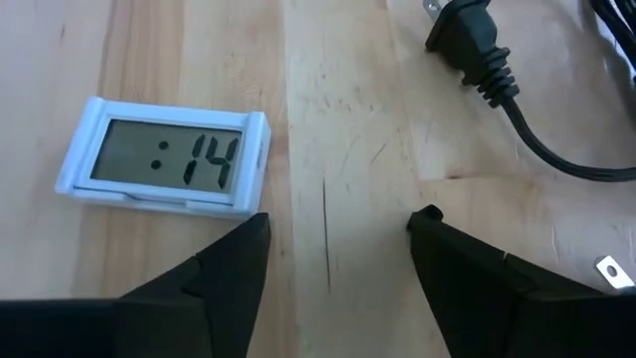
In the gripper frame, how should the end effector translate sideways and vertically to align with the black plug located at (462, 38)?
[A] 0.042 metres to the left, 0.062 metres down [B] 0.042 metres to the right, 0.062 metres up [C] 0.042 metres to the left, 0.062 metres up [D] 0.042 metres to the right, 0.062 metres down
[B]
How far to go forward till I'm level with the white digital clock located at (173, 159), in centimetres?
0.8 centimetres.
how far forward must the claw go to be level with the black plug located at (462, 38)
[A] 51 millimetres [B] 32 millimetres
[B]
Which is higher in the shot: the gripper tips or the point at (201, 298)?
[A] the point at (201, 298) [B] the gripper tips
[B]
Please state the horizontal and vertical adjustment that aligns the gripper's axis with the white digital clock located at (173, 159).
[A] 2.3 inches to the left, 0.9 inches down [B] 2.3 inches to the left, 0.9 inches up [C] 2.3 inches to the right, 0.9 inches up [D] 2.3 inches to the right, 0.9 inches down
[B]
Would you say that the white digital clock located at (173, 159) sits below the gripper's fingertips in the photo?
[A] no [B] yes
[A]
